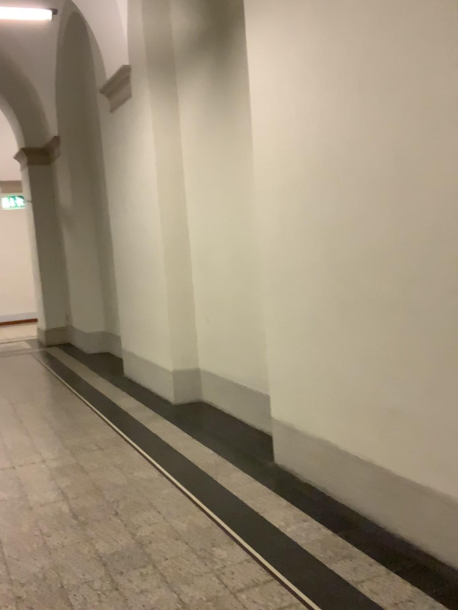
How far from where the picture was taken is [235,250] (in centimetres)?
498

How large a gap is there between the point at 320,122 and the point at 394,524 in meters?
1.96

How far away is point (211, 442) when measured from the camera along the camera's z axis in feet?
15.0

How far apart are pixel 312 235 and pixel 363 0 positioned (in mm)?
1132

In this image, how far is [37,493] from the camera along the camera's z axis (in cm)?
380

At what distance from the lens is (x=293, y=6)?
3358mm

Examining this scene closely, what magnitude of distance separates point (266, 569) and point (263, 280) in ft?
5.92

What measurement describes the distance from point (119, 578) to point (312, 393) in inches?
56.2

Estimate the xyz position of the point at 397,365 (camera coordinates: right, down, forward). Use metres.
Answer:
(0.75, 0.27, 2.93)

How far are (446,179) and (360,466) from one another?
1.49 metres

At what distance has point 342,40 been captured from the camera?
9.91ft

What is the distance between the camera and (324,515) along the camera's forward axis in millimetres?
3270

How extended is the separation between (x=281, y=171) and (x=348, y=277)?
82 centimetres

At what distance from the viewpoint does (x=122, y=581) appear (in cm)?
275

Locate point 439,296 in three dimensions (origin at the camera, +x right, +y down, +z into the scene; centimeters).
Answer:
(84, -4, 262)

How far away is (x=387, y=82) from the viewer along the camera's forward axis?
9.09 ft

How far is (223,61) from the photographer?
184 inches

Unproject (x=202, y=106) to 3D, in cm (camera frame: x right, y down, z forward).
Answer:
(-20, -149, 491)
